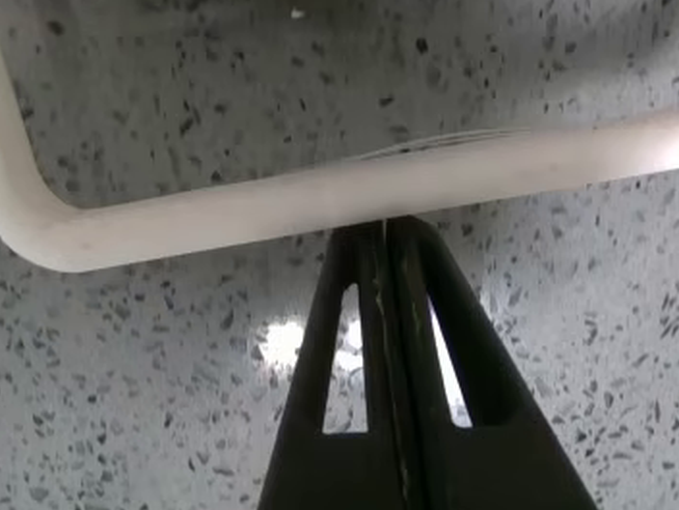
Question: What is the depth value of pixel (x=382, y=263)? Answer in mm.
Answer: It's roughly 101 mm from the lens.

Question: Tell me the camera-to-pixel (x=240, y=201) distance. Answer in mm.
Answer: 106 mm or so.

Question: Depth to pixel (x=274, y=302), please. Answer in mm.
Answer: About 153 mm.

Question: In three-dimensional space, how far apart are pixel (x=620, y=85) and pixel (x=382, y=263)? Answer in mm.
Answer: Roughly 81 mm in a straight line.

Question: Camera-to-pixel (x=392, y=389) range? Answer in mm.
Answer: 82 mm, roughly.

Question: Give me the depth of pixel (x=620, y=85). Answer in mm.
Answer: Estimated at 143 mm.

